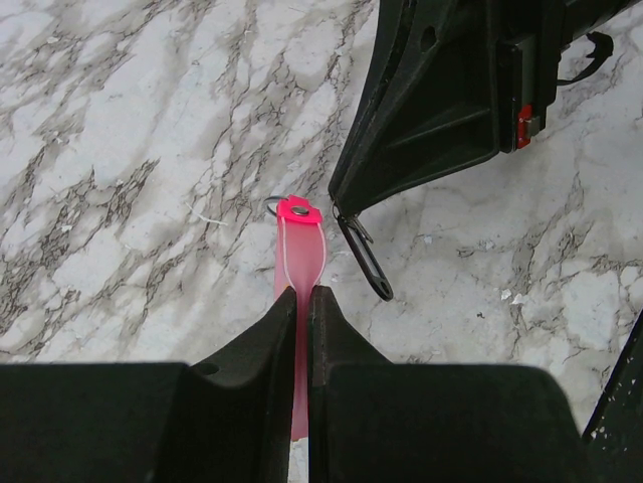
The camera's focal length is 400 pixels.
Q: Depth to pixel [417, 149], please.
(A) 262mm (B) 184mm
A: B
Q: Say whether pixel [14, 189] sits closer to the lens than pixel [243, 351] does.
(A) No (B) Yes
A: A
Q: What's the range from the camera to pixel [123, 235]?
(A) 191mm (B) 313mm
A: B
